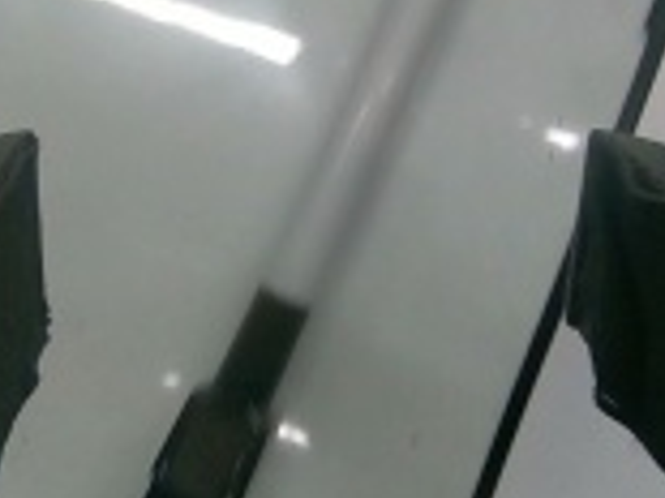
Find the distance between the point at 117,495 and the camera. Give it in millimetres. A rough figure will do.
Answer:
173 mm
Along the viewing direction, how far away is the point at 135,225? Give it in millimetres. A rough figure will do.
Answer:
171 mm
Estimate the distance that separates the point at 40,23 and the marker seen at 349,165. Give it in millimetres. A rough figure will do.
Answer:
66 mm
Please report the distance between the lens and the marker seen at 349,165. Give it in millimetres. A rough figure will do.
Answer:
168 mm
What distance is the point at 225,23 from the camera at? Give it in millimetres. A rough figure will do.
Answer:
169 mm
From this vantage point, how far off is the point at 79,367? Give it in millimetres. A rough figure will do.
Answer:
172 mm
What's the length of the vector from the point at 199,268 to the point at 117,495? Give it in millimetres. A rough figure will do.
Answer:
44 mm
